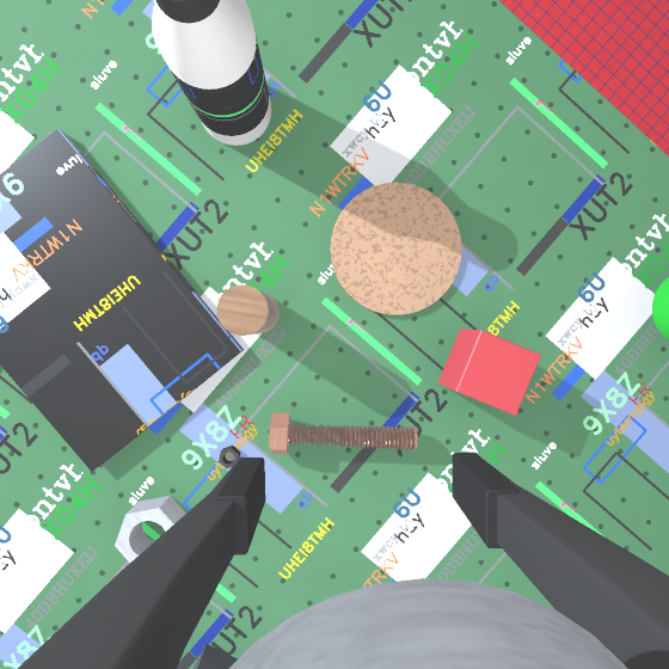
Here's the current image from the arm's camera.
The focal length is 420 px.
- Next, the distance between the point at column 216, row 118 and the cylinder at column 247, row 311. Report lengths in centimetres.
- 12.2 centimeters
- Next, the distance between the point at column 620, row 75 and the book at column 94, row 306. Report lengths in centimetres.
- 125.2 centimeters
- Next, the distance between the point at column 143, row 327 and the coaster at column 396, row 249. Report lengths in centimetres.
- 18.0 centimeters
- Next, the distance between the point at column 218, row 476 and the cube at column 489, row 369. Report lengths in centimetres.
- 19.8 centimeters
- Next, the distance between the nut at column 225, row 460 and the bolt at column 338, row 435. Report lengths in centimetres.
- 8.3 centimeters
